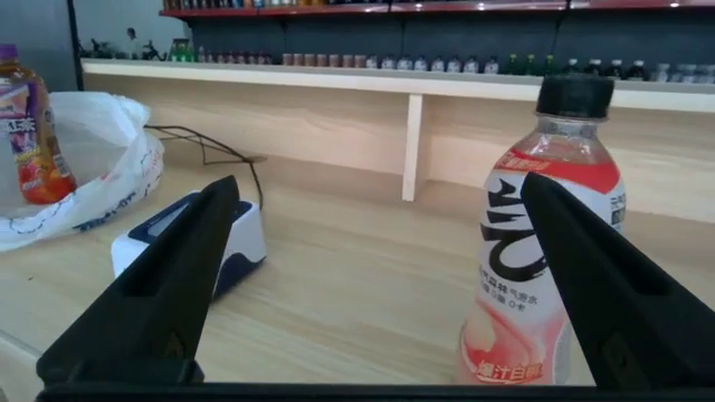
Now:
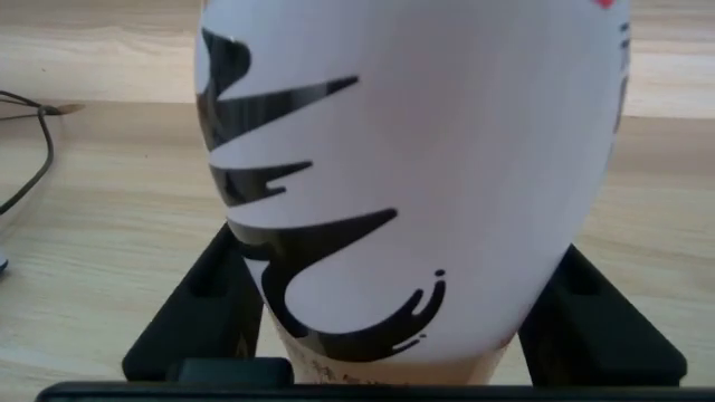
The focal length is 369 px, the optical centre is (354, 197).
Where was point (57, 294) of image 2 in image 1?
[297, 278]
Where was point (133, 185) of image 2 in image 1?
[320, 220]
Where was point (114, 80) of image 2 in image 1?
[292, 143]
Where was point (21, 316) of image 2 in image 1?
[281, 287]
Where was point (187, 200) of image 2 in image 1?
[360, 234]
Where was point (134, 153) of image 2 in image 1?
[314, 197]
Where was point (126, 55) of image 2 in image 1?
[306, 127]
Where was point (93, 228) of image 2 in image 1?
[304, 243]
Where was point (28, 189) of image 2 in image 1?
hidden
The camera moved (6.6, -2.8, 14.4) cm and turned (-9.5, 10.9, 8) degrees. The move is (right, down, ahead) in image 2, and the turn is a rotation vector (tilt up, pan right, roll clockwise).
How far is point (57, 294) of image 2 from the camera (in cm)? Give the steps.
In image 1: (297, 278)
Lens distortion: small
Without the rotation = (297, 278) rotated by (9.5, -10.9, -8) degrees = (233, 230)
Shift in x = 233 − 57 = 176 px
Pixels from centre = 233 − 354 = -121 px
Depth = (focal length × move right − pixels from centre × move ahead) ÷ shift = (369 × 6.6 − (-121) × 14.4) ÷ 176 = (2435.4 − (-1742.4)) ÷ 176 = 4177.8 ÷ 176 = 23.7 cm
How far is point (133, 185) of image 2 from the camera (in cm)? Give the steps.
In image 1: (320, 220)
Lens distortion: small
Without the rotation = (320, 220) rotated by (9.5, -10.9, -8) degrees = (246, 168)
Shift in x = 246 − 133 = 113 px
Pixels from centre = 246 − 354 = -108 px
Depth = (focal length × move right − pixels from centre × move ahead) ÷ shift = (369 × 6.6 − (-108) × 14.4) ÷ 113 = (2435.4 − (-1555.2)) ÷ 113 = 3990.6 ÷ 113 = 35.3 cm
